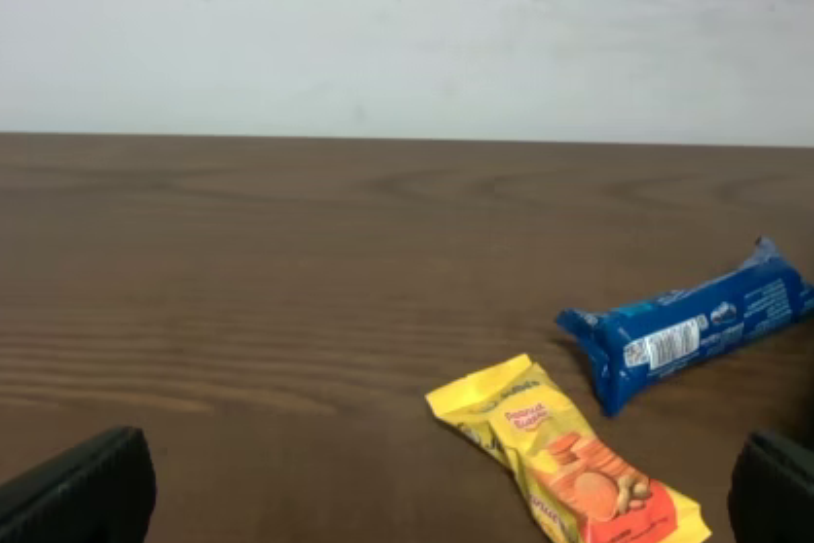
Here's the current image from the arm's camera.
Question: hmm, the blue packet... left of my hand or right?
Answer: right

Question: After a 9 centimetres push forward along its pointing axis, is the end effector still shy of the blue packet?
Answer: yep

